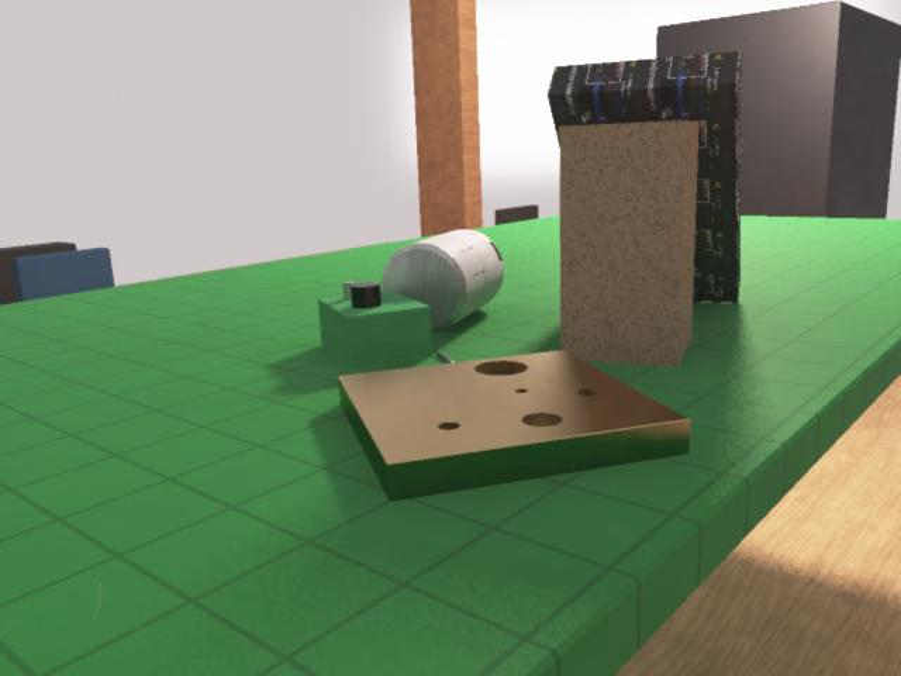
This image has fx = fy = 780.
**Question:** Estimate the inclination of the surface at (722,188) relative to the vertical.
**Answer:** About 42°

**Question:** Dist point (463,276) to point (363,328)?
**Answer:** About 11.1 cm

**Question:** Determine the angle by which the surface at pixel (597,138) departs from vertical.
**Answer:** About 0°

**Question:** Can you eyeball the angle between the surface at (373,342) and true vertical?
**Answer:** About 0°

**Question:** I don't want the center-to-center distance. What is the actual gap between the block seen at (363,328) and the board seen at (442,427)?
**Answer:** About 7.5 cm

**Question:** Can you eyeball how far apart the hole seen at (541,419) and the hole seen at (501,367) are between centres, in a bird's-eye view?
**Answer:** About 9.4 cm

